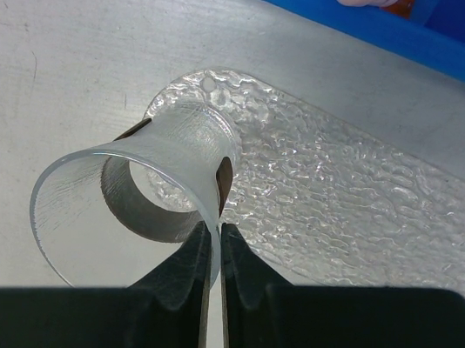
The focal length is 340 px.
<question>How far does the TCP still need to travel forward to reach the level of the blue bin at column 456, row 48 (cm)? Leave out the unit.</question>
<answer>2.6</answer>
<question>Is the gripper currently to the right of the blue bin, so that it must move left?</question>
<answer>nope</answer>
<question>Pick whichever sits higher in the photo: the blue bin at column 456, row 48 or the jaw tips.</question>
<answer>the blue bin at column 456, row 48</answer>
